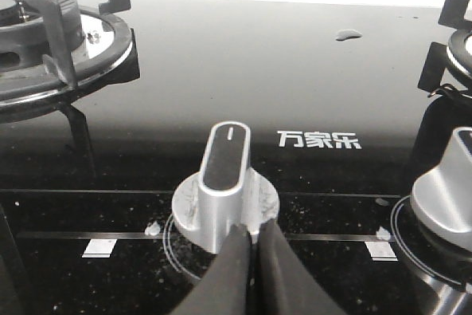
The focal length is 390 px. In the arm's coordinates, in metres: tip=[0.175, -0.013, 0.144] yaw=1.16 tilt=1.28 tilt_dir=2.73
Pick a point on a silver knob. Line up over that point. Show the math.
Silver knob: at (224, 181)
Where the gripper would land: (250, 314)
Offset right in the image ~ -0.009 m
Offset up in the image ~ 0.024 m
Image right, in the arm's axes = (cos(yaw), sin(yaw)) = (cos(1.16), sin(1.16)) = (0.399, 0.917)
Image up, in the arm's axes = (-sin(yaw), cos(yaw)) = (-0.917, 0.399)
Move = offset right * image right + offset up * image up = -0.009 * (0.399, 0.917) + 0.024 * (-0.917, 0.399) = (-0.026, 0.001) m
Goal = tip + move = (0.175, -0.013) + (-0.026, 0.001) = (0.149, -0.012) m
Length of the move = sqrt((-0.026)**2 + 0.001**2) = 0.026 m
Lined up before the move (within 0.02 m)? 0.026 >= 0.02, so no
